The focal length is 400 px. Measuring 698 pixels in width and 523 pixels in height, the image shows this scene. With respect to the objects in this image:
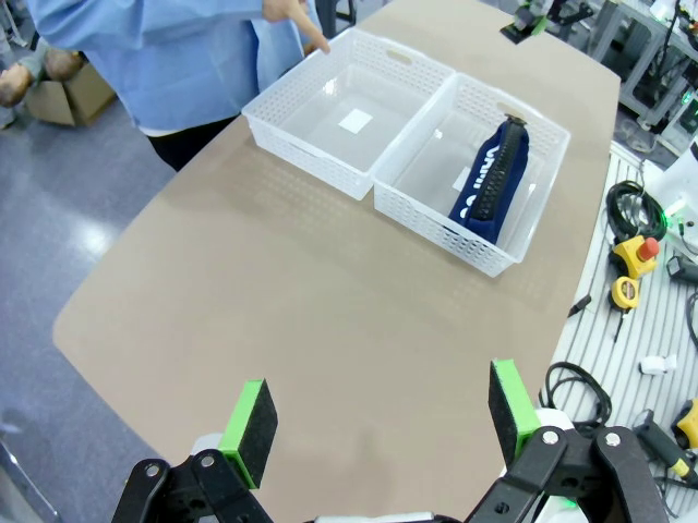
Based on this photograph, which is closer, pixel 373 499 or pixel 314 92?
pixel 373 499

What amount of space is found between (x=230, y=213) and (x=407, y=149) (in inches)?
10.45

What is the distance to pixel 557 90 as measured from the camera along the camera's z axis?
71.3 cm

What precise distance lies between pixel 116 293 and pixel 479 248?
48.1 centimetres

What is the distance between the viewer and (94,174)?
1.66 m

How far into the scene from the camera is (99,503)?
1060 mm

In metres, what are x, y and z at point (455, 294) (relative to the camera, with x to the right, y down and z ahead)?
(0.134, 0.035, 0.501)

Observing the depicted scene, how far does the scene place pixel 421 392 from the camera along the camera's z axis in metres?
0.45

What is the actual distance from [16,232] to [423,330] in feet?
6.88

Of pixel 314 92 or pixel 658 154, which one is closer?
pixel 314 92

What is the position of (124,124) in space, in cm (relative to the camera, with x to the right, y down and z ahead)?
(-123.3, -77.9, 180.7)

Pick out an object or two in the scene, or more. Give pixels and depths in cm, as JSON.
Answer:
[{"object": "pouch", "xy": [493, 183], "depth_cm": 47.4}]

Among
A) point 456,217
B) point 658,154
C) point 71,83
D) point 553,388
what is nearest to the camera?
point 456,217

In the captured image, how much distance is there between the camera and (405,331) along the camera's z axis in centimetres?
47.7

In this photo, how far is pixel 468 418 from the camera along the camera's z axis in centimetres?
43.5

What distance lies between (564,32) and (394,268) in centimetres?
214.8

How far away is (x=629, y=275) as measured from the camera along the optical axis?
0.65 metres

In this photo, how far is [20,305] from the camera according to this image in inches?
53.28
